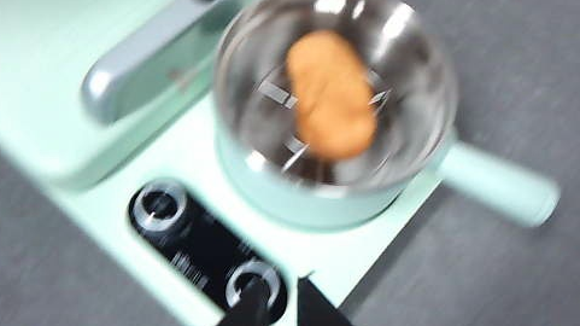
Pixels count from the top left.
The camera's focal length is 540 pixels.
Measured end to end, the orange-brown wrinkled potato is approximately 91 millimetres.
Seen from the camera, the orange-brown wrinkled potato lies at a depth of 341 millimetres.
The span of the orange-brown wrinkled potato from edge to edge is 51 millimetres.
